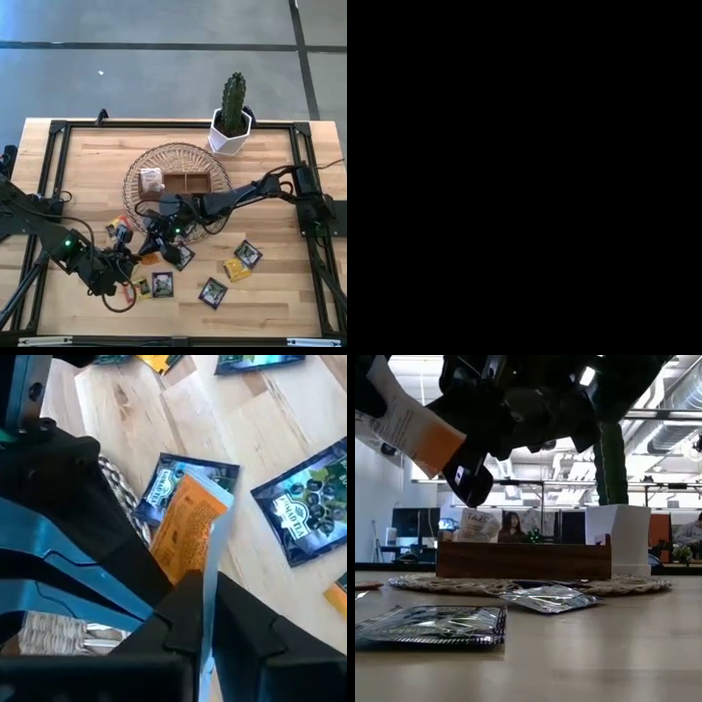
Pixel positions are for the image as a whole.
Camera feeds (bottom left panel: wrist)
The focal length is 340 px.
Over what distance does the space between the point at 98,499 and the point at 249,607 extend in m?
0.078

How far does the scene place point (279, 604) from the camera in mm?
218

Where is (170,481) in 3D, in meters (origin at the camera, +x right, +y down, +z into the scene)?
(-0.002, -0.039, 0.281)

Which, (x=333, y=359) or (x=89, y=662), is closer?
(x=89, y=662)

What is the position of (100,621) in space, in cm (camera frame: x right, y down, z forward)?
(-2.6, 3.3, 12.1)

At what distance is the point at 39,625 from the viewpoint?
0.305m

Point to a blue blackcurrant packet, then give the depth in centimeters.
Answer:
(333, 500), 21.8 centimeters

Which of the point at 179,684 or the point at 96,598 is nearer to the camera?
the point at 179,684

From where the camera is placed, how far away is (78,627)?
0.931ft

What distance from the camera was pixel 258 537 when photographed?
9.36 inches

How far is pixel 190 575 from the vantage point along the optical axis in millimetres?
101

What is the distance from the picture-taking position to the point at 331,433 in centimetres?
23.5

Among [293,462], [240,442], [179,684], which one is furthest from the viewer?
[240,442]

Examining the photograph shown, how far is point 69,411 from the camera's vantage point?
381 mm

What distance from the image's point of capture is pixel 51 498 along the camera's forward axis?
126mm

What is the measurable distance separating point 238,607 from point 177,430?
0.804ft

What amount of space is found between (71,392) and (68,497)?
306mm
